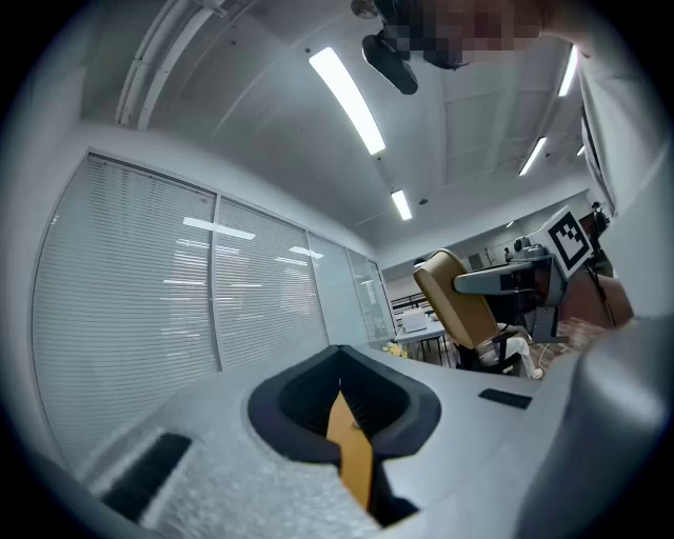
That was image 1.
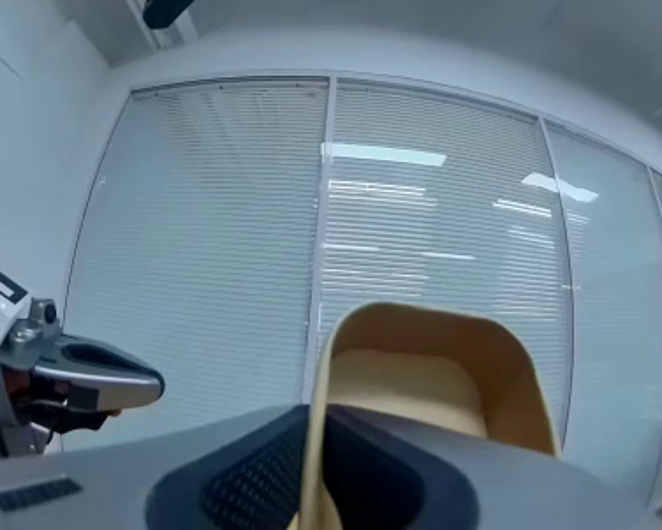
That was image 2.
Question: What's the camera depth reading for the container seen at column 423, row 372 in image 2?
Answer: 14 cm

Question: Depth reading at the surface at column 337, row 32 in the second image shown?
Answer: 113 cm

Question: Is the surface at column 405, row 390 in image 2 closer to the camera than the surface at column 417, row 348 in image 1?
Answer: yes

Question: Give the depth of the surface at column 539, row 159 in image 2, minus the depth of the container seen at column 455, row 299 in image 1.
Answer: 83 cm

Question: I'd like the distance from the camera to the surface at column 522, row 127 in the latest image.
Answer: 105 cm

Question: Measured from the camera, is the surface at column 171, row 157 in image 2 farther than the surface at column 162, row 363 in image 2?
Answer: yes

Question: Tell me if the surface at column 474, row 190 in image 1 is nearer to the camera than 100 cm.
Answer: no

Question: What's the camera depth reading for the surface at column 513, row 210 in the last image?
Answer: 96 cm

